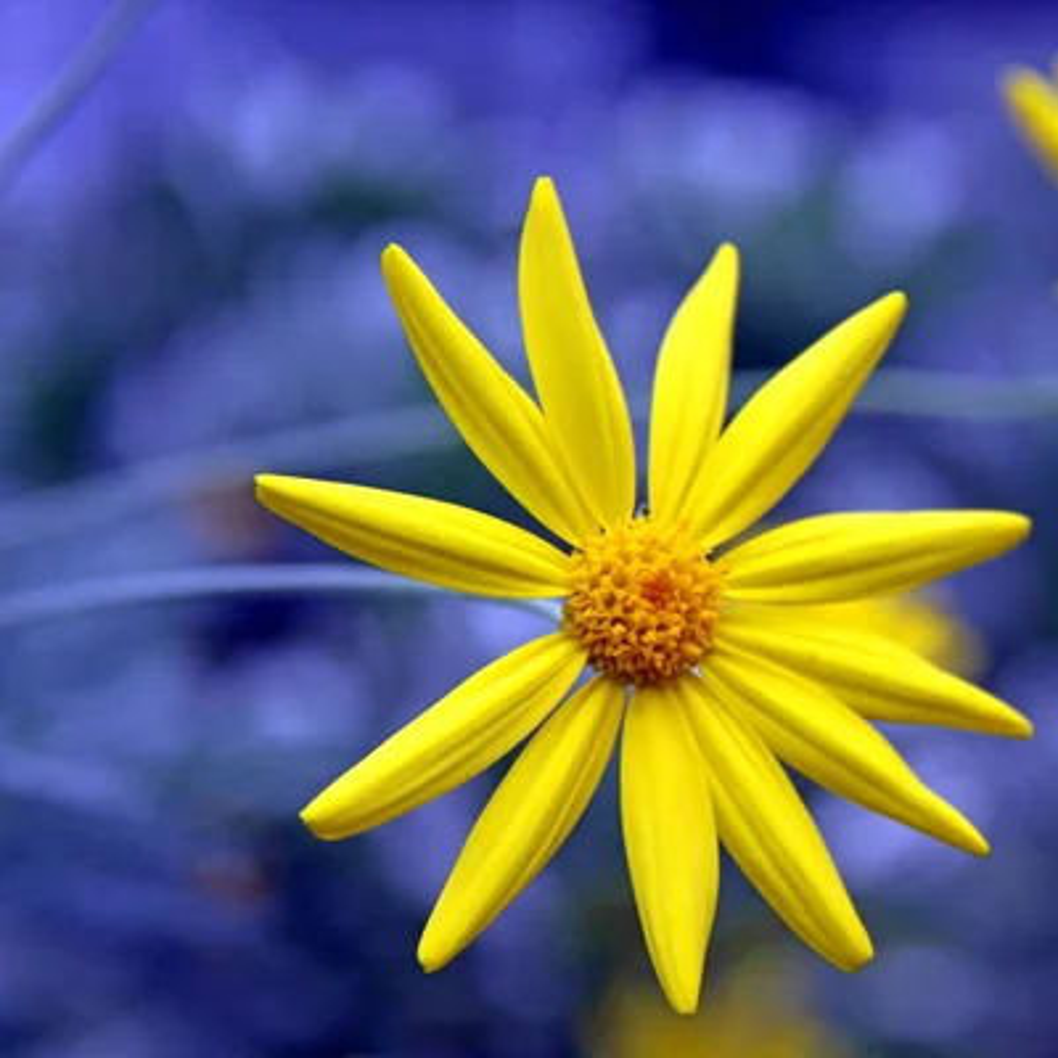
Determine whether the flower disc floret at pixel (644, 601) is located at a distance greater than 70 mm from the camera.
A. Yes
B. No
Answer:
A. Yes
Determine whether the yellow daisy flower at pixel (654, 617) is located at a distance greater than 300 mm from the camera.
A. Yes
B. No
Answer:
B. No
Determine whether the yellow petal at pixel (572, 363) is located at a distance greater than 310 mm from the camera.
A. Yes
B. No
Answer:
B. No
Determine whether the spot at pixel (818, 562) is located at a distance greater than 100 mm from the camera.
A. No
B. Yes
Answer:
B. Yes
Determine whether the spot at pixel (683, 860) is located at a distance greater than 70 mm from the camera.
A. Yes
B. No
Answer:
A. Yes
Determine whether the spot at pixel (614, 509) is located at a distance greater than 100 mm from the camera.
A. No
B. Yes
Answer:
B. Yes
